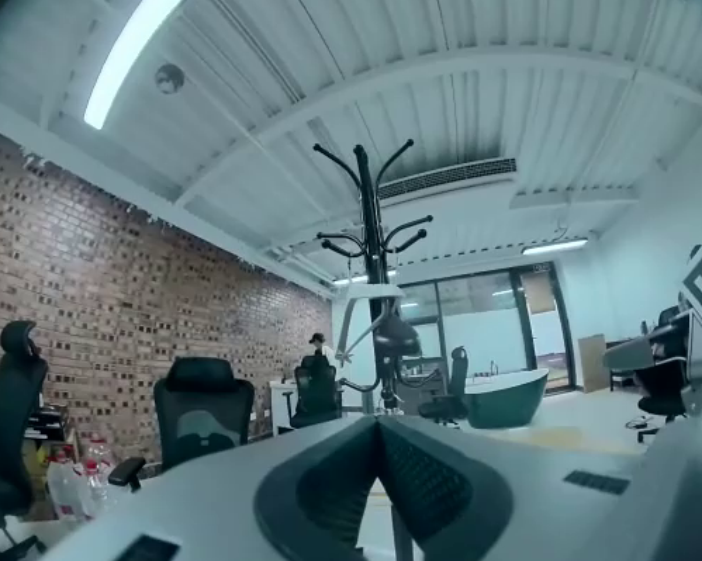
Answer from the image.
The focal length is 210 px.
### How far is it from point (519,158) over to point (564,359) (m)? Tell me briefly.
Somewhere around 4.80 m.

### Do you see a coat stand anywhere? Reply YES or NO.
YES

